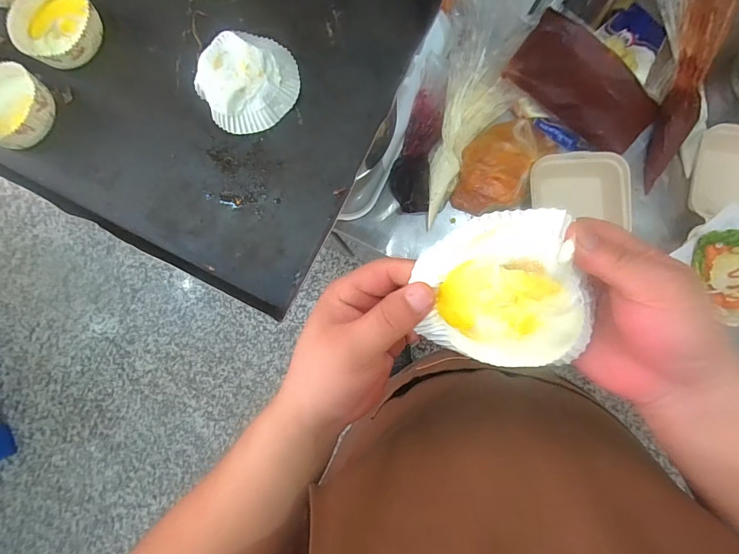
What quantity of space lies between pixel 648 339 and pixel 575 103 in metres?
0.524

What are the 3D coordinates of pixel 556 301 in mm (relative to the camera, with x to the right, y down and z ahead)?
(105, 14, 213)

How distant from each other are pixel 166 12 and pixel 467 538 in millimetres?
595

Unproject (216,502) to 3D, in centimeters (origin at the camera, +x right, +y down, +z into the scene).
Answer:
(-11.0, 16.3, 27.4)

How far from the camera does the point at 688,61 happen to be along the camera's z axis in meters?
0.612

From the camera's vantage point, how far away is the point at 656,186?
0.638 meters

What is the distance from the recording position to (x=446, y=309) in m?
0.249

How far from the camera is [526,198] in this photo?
60.8cm

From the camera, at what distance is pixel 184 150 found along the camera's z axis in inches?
17.20

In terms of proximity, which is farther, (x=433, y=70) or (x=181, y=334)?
(x=181, y=334)

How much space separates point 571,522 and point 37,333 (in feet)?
6.660

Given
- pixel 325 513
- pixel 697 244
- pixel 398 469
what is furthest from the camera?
pixel 697 244

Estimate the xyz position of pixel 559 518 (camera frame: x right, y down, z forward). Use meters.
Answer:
(0.102, 0.129, 0.204)

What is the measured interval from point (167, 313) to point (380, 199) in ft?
4.001

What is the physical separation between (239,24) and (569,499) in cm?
54.9

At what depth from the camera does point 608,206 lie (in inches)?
24.38

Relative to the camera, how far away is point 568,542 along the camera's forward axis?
0.631 ft

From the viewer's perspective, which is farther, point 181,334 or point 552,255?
point 181,334

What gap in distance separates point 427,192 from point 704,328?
449mm

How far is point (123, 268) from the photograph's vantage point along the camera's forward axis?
5.113 ft

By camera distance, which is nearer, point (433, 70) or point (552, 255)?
point (552, 255)

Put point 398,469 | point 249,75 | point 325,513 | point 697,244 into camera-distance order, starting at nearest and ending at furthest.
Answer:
point 325,513 → point 398,469 → point 249,75 → point 697,244

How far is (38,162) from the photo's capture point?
45.0 cm
